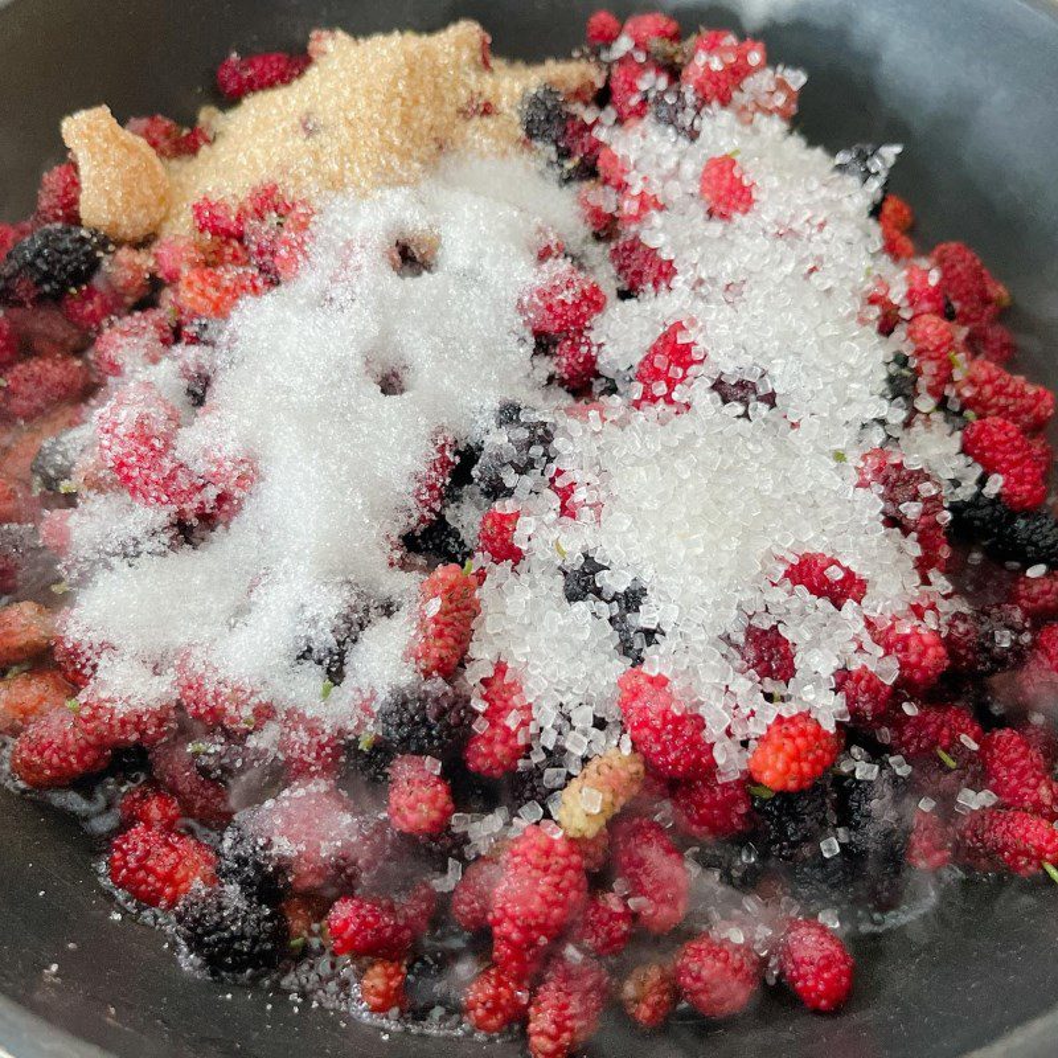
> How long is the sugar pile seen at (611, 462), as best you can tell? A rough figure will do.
About 16 cm.
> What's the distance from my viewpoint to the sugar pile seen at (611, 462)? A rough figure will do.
About 27 cm.
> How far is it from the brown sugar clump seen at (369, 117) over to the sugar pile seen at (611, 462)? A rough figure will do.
About 9 cm.
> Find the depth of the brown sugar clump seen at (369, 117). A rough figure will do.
About 30 cm.
